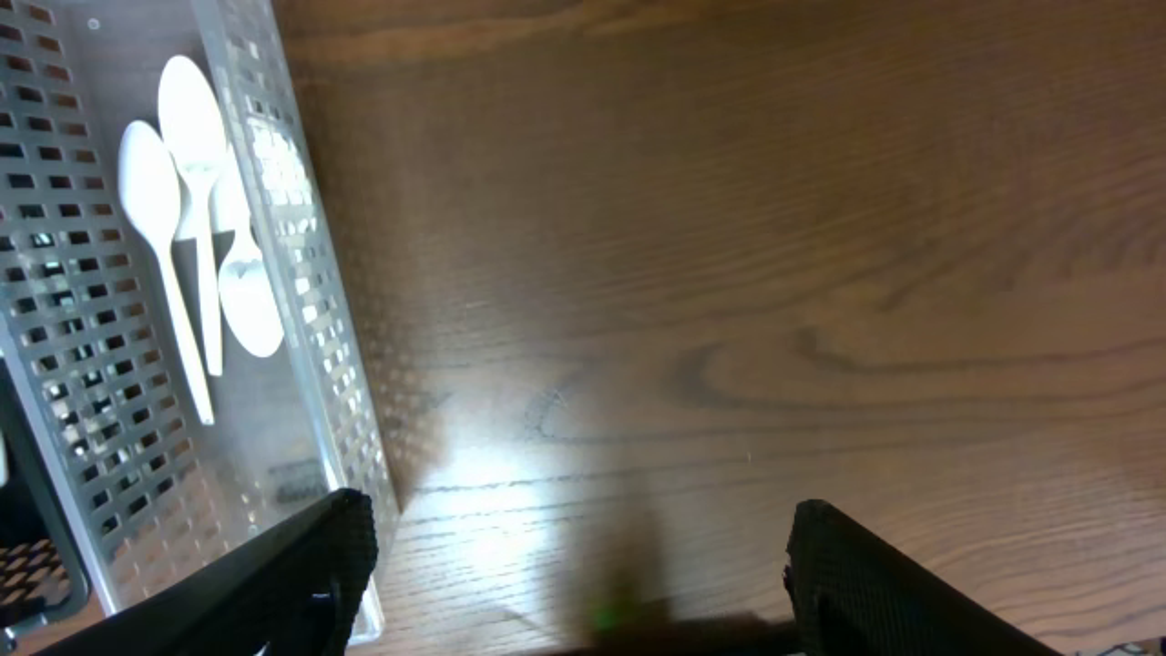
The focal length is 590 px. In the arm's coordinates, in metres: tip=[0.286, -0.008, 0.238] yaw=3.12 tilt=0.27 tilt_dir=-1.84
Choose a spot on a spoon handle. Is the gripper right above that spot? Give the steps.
Spoon handle: pixel (179, 319)
Where the gripper would land: (550, 314)
Offset right in the image ≈ -0.207 m
Offset up in the image ≈ -0.001 m
Image right, in the arm's axes = (cos(yaw), sin(yaw)) = (cos(3.12), sin(3.12)) = (-1.000, 0.022)
Image up, in the arm's axes = (-sin(yaw), cos(yaw)) = (-0.022, -1.000)
Move = offset right × image right + offset up × image up = -0.207 × (-1.000, 0.022) + (-0.001) × (-0.022, -1.000) = (0.207, -0.004) m
Target = tip + move = (0.286, -0.008) + (0.207, -0.004) = (0.493, -0.012) m
Length of the move = √(0.207² + (-0.004)²) = 0.207 m
Lined up (within 0.02 m)? 0.207 ≥ 0.02, so no
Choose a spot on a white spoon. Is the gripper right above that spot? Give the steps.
White spoon: pixel (188, 108)
Where the gripper would land: (550, 314)
Offset right in the image ≈ -0.185 m
Offset up in the image ≈ 0.109 m
Image right, in the arm's axes = (cos(yaw), sin(yaw)) = (cos(3.12), sin(3.12)) = (-1.000, 0.022)
Image up, in the arm's axes = (-sin(yaw), cos(yaw)) = (-0.022, -1.000)
Move = offset right × image right + offset up × image up = -0.185 × (-1.000, 0.022) + 0.109 × (-0.022, -1.000) = (0.183, -0.113) m
Target = tip + move = (0.286, -0.008) + (0.183, -0.113) = (0.469, -0.121) m
Length of the move = √(0.183² + (-0.113)²) = 0.215 m
Lined up (within 0.02 m)? 0.215 ≥ 0.02, so no
